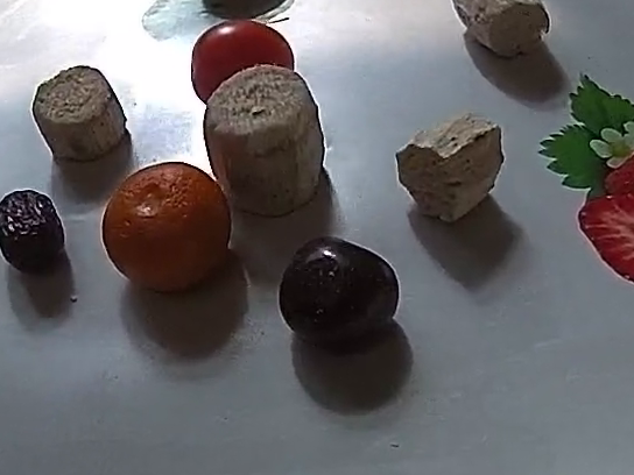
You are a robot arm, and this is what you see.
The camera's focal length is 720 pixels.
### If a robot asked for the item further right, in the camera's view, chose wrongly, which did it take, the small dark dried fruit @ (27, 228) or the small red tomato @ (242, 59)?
the small dark dried fruit

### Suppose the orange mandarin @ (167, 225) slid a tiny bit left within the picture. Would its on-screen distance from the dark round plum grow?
yes

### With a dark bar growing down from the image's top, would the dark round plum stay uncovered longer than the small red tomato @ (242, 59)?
yes

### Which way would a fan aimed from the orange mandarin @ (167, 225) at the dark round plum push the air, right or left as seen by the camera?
right

